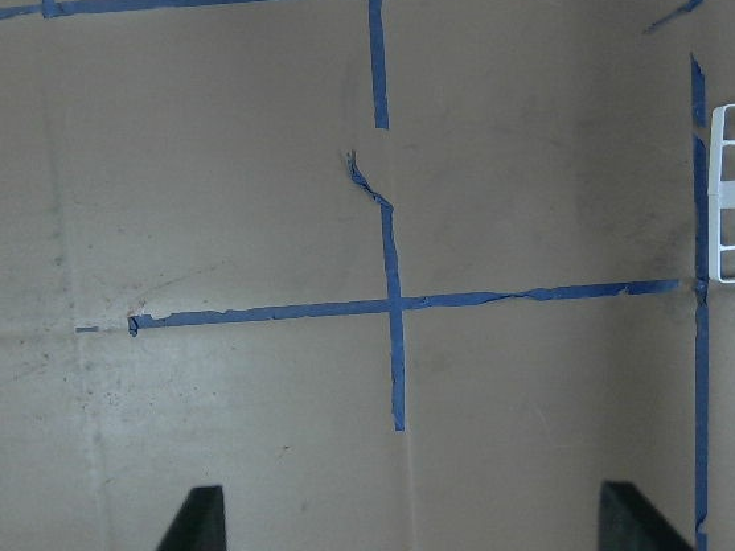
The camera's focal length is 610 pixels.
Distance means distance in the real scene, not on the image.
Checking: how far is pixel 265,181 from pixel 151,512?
About 282 mm.
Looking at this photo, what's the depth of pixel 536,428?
About 486 mm.
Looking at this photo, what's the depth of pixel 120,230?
About 469 mm.
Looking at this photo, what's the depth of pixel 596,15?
About 450 mm.
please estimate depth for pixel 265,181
About 465 mm.
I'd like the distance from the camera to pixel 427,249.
About 470 mm.
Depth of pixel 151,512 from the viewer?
About 496 mm.
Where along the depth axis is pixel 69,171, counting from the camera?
About 464 mm.
